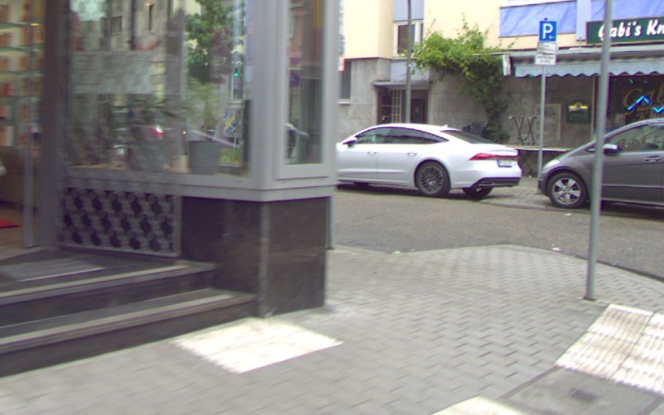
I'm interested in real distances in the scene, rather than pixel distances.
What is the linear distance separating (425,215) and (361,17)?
12779 millimetres

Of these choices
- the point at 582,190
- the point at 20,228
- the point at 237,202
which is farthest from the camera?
the point at 582,190

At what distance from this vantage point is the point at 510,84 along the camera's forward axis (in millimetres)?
20415

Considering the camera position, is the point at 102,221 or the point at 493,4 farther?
the point at 493,4

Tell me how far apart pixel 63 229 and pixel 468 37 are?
17138mm

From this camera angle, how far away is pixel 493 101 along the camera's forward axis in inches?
798

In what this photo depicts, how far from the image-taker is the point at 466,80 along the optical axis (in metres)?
21.1

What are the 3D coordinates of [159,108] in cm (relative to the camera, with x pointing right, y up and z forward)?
(-133, 73, 546)

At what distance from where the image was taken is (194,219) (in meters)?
5.00

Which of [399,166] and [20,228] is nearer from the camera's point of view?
[20,228]

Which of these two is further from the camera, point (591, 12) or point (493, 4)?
point (493, 4)

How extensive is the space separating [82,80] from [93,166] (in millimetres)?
632

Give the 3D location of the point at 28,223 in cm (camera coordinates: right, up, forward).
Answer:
(-221, -13, 505)

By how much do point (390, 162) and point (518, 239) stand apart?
5646mm

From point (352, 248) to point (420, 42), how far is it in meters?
12.8

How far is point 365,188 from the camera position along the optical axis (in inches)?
657

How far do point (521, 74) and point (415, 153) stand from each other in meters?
4.97

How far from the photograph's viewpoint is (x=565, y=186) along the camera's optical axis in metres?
13.6

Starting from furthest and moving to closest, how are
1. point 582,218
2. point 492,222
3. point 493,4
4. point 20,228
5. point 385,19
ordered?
point 385,19
point 493,4
point 582,218
point 492,222
point 20,228

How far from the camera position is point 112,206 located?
5.00 meters

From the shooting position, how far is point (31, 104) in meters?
4.91

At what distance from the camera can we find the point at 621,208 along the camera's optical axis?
13485 mm

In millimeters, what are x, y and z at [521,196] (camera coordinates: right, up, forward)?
(3491, 241, 14896)
